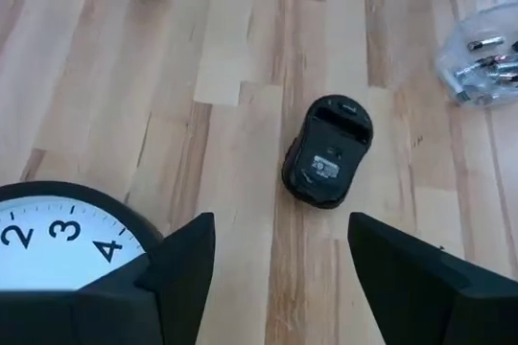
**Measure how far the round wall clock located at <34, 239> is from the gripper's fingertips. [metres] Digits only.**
0.217

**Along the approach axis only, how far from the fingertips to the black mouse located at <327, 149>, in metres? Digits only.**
0.162

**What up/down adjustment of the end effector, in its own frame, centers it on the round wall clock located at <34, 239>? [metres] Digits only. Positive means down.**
0.068

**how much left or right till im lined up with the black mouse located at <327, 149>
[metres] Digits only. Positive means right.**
0.050

